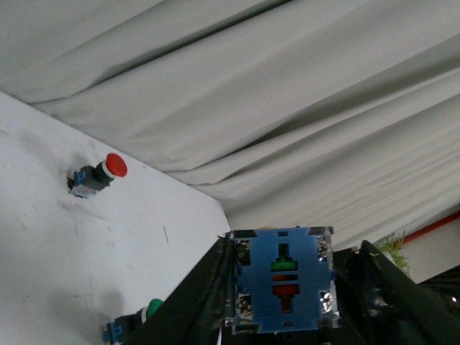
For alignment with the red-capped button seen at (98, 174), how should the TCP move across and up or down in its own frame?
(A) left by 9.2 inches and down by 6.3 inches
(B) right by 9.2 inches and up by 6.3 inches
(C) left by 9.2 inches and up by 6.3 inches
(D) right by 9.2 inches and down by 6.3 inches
(A) left by 9.2 inches and down by 6.3 inches
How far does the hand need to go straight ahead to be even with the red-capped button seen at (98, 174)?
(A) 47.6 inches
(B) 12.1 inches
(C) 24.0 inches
(B) 12.1 inches
